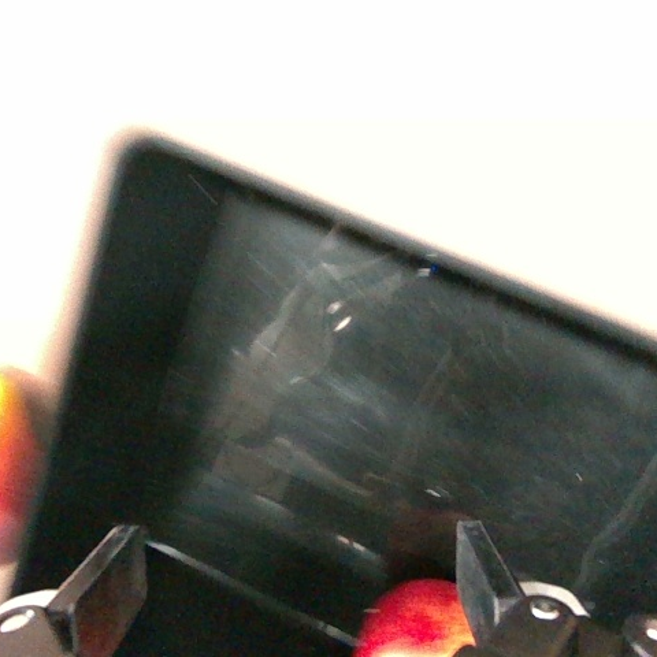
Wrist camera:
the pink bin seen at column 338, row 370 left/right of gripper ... can't see any pink bin
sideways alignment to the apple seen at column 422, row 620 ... right: 0.05 m
